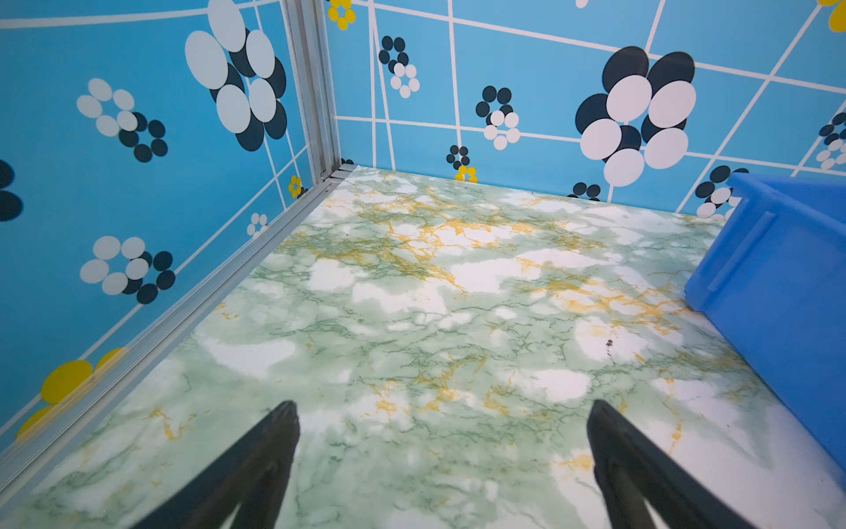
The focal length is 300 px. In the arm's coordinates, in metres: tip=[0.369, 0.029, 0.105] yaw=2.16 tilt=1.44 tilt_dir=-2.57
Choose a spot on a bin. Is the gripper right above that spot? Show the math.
Bin: pixel (778, 274)
Where the gripper would land: (422, 525)
Gap right in the picture ~ 0.246 m
Gap up in the picture ~ 0.110 m
Picture right, in the arm's axes = (cos(yaw), sin(yaw)) = (cos(2.16), sin(2.16)) = (-0.556, 0.831)
Picture up, in the arm's axes = (-sin(yaw), cos(yaw)) = (-0.831, -0.556)
Move = gap right * picture right + gap up * picture up = 0.246 * (-0.556, 0.831) + 0.110 * (-0.831, -0.556) = (-0.228, 0.143) m
Goal = tip + move = (0.369, 0.029) + (-0.228, 0.143) = (0.141, 0.172) m
Distance to move = sqrt((-0.228)**2 + 0.143**2) = 0.269 m
Lined up (within 0.02 m)? 0.269 >= 0.02, so no
